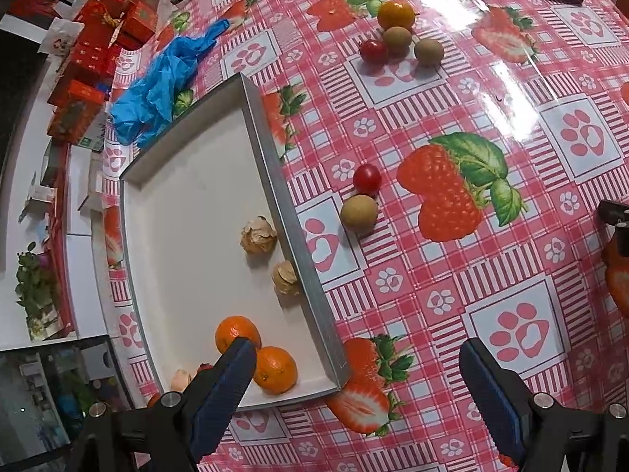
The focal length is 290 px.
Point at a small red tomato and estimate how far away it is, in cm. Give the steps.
Position in the image: (368, 179)
Edge pixels: (362, 194), (371, 164)
Apparent size = √((371 - 362)² + (194 - 164)²) = 31 px
Real size ≈ 2.3 cm
Distance from the camera = focal length × real size / apparent size = 290 × 2.3 / 31 = 21.5 cm
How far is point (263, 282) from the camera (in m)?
0.236
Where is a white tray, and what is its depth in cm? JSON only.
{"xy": [209, 174], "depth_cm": 25.5}
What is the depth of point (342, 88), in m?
0.227
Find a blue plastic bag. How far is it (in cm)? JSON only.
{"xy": [142, 111], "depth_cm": 27.5}
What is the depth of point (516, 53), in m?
0.184
